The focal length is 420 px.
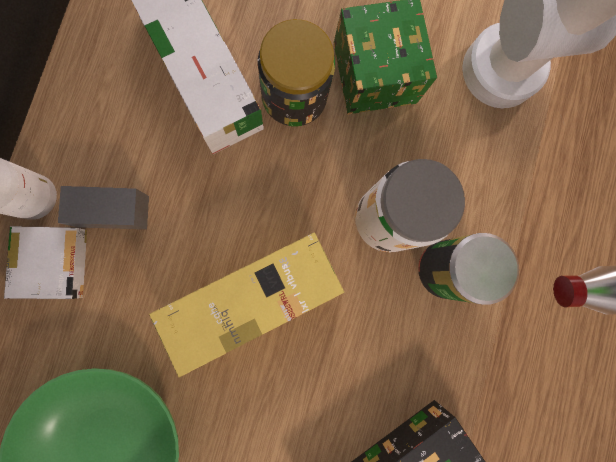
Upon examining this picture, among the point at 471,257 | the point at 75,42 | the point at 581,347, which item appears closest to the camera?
the point at 471,257

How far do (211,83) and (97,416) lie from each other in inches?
16.10

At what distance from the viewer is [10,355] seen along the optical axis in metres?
0.499

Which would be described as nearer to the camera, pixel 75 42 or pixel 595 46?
pixel 595 46

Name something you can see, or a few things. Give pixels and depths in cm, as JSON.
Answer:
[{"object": "bottle", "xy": [596, 290], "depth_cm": 38.7}, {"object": "block", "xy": [103, 207], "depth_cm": 47.7}, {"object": "can", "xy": [470, 269], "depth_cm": 43.1}, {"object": "box", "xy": [383, 55], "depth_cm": 48.5}]

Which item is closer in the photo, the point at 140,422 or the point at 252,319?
the point at 252,319

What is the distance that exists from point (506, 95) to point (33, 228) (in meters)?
0.594

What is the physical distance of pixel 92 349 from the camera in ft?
1.658

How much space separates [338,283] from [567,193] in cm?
108.2

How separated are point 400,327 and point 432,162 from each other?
0.739 feet

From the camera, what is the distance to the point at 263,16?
0.561m

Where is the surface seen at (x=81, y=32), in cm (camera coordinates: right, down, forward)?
(-29.0, -25.4, 54.4)

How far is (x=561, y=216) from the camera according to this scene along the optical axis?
1232 millimetres

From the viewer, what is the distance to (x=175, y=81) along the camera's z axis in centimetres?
47.7

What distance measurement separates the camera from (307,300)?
1.496 feet

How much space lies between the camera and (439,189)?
40.3 centimetres

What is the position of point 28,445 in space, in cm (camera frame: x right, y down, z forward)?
(-31.0, 23.8, 46.7)

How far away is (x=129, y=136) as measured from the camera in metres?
0.534
